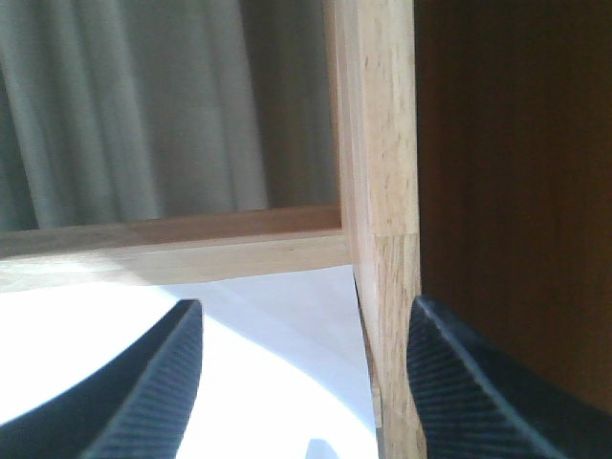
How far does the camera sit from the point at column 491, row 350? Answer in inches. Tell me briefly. Maybe 3.5 in.
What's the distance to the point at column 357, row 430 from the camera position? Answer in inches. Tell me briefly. Around 7.7 in.
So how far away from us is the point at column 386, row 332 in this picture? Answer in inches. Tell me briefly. Looks like 6.7 in.
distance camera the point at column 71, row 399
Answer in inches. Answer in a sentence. I'd say 2.9 in.
